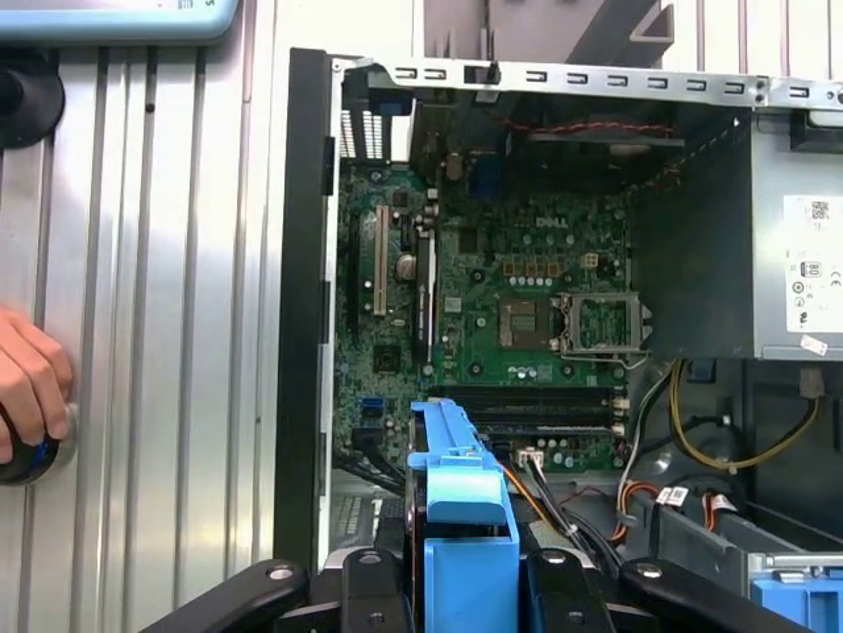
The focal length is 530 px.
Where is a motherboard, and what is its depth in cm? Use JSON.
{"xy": [484, 300], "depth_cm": 42.3}
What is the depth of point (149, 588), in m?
0.414
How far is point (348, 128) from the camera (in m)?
0.356
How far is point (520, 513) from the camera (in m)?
0.136
